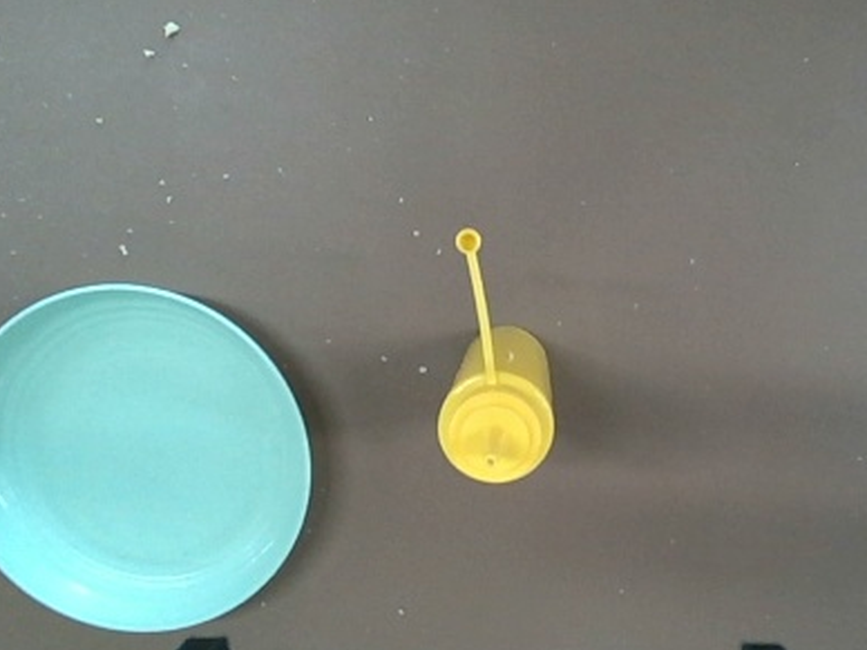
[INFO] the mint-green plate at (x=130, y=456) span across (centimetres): 19.8
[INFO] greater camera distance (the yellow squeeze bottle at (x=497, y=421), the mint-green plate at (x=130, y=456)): mint-green plate
